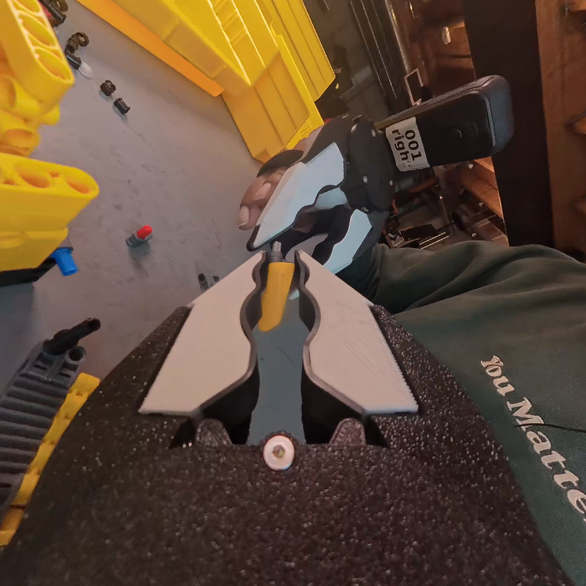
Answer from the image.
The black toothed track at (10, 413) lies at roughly 8.2 cm from the camera.
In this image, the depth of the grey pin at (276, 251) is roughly 14.1 cm.
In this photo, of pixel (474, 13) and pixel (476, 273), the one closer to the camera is pixel (476, 273).
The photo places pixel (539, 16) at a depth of 258.0 cm.
